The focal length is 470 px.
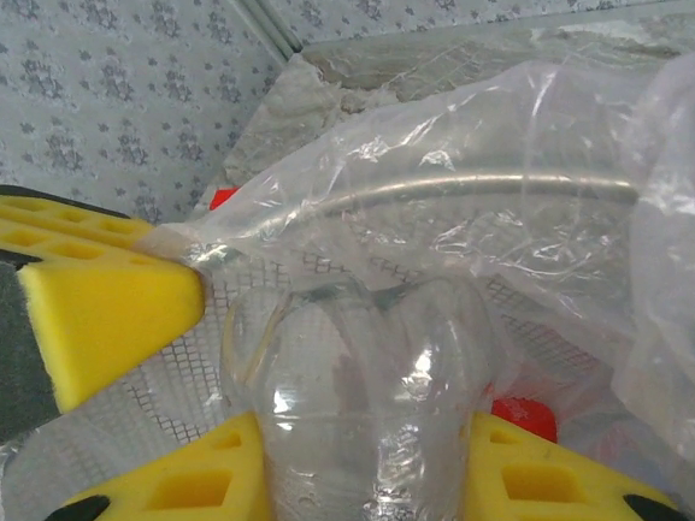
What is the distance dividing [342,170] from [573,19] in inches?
20.27

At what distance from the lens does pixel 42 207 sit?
0.138 meters

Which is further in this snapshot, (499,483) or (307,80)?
(307,80)

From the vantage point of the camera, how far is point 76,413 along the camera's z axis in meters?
0.133

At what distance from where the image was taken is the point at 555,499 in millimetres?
67

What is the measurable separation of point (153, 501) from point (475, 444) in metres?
0.049

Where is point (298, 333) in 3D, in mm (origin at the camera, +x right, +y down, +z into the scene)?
(-9, 13, 82)

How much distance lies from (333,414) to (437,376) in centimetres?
1.9

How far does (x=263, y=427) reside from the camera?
7.9 centimetres

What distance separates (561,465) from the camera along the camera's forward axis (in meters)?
0.069

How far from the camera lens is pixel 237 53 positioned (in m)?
0.750

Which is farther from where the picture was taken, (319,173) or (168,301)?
(168,301)

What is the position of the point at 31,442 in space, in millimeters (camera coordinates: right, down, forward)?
(-88, 51, 131)

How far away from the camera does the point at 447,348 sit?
0.269 ft

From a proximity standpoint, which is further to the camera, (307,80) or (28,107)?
(307,80)

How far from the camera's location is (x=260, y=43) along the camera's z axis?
777mm

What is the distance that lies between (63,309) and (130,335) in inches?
0.64

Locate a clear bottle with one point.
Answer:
(359, 351)
